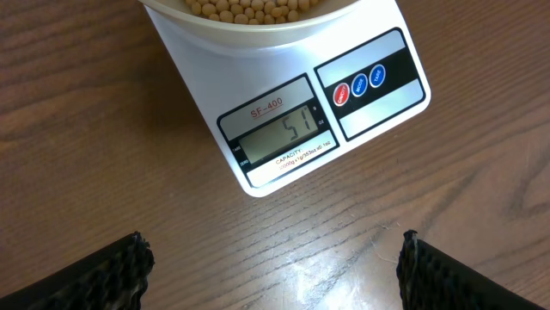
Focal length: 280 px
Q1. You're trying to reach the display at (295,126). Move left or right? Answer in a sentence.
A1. Horizontally, the display at (295,126) is offset from the gripper to the right.

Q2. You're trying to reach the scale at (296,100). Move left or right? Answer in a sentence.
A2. Horizontally, the scale at (296,100) is offset from the gripper to the right.

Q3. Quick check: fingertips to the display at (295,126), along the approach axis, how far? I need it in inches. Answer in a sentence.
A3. The along-axis distance from the fingertips to the display at (295,126) works out to 4.2 inches.

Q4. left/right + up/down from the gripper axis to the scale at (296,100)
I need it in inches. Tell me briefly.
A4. Go 0.6 inches right and 0.9 inches up.

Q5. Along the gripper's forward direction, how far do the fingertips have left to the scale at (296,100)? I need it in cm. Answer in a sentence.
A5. The gripper's remaining advance to be level with the scale at (296,100) is 11.3 centimetres.

